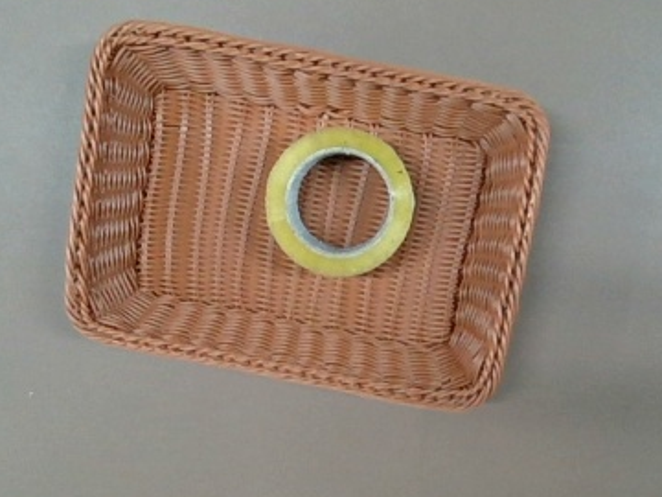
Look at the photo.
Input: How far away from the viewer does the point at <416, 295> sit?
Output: From the viewpoint of this photo, the point at <416, 295> is 598 mm away.
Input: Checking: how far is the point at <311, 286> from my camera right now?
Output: Measured from the camera, the point at <311, 286> is 604 mm away.
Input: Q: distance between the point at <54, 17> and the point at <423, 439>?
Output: A straight line from the point at <54, 17> to the point at <423, 439> would be 469 mm long.
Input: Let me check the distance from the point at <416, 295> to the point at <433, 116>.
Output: The point at <416, 295> and the point at <433, 116> sit about 146 mm from each other.
